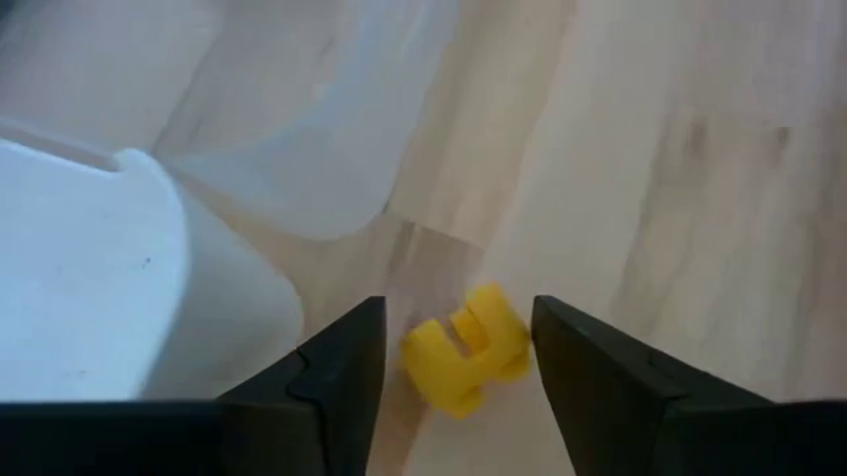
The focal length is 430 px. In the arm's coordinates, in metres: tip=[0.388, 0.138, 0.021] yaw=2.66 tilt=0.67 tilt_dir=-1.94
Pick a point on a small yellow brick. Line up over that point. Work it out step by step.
Small yellow brick: at (462, 356)
Where the gripper would land: (466, 326)
Error right in the image ≈ -0.001 m
Error up in the image ≈ -0.009 m
Image right, in the arm's axes = (cos(yaw), sin(yaw)) = (cos(2.66), sin(2.66)) = (-0.886, 0.463)
Image up, in the arm's axes = (-sin(yaw), cos(yaw)) = (-0.463, -0.886)
Move = error right * image right + error up * image up = -0.001 * (-0.886, 0.463) + (-0.009) * (-0.463, -0.886) = (0.005, 0.008) m
New position = tip + move = (0.388, 0.138) + (0.005, 0.008) = (0.393, 0.146) m
Distance to move = sqrt(0.005^2 + 0.008^2) = 0.009 m
Lined up before the move (within 0.02 m)? 0.009 < 0.02, so yes
